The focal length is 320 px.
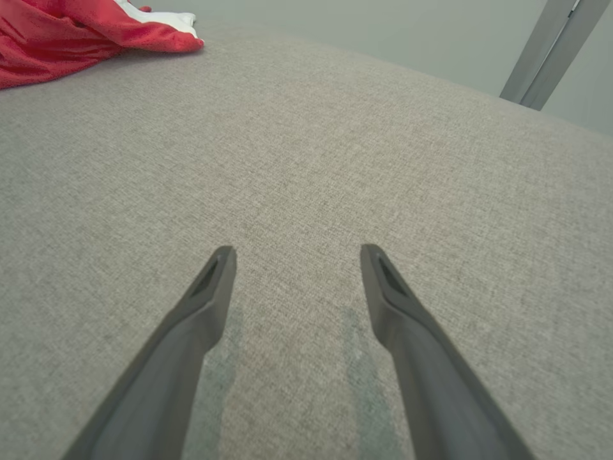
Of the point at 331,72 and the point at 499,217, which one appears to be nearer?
the point at 499,217

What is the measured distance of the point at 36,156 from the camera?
169mm

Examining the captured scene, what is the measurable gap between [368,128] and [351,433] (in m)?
0.168

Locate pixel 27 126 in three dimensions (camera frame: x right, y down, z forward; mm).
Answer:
(-180, -67, 186)

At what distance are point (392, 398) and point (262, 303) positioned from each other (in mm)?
55

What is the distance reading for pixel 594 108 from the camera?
0.467 m

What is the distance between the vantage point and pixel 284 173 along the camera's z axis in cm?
16.9

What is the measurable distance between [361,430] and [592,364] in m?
0.090

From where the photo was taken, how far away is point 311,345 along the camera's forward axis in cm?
11.3

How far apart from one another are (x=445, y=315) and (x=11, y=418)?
15.7 cm

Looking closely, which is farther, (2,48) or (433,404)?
(2,48)

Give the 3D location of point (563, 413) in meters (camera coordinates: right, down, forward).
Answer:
(0.085, 0.061, 0.106)

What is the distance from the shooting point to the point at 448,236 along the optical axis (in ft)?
0.490

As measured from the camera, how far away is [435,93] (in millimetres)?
246

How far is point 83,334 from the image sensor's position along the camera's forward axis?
111mm

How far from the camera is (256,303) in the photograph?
0.399 feet

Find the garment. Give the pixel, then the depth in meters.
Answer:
(50, 38), 0.206 meters

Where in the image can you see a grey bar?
(556, 53)

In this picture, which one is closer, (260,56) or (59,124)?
(59,124)
